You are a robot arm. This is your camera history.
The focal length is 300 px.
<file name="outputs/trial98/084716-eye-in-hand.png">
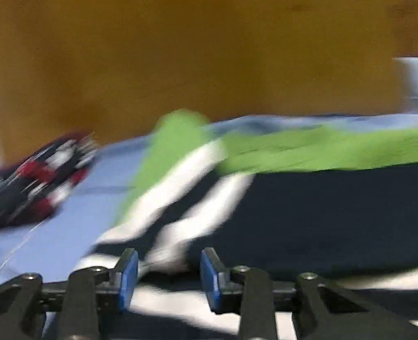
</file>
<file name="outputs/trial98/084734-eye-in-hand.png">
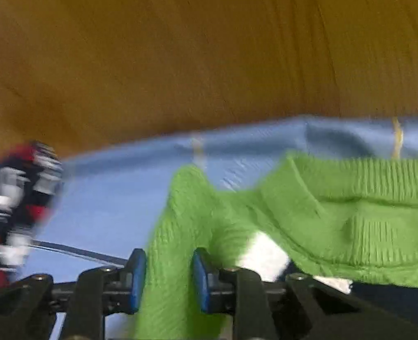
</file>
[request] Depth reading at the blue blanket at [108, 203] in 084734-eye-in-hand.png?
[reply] 0.267 m.
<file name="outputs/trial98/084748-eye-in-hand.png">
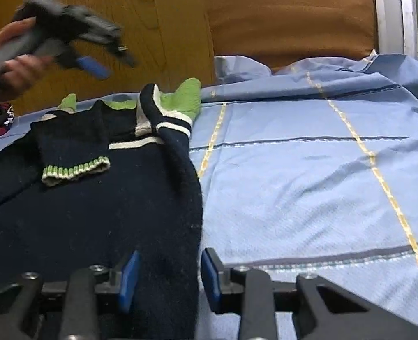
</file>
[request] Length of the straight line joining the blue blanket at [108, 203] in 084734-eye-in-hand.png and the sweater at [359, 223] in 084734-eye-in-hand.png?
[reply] 0.208 m.
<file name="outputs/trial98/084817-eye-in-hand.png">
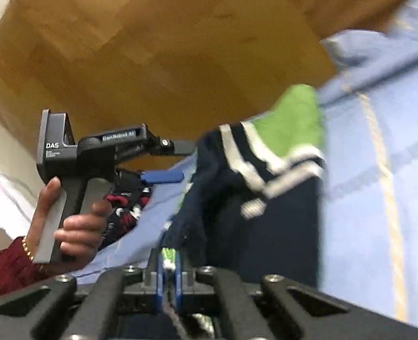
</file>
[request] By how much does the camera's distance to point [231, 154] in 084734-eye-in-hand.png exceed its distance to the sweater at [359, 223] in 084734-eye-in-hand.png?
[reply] 0.090 m.
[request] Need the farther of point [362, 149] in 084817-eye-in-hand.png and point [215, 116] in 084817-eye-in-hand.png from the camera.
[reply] Point [215, 116] in 084817-eye-in-hand.png.
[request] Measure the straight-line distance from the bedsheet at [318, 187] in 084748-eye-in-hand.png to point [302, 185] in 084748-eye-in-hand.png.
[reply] 0.015 m.
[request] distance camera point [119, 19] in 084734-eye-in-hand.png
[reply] 0.245 m.
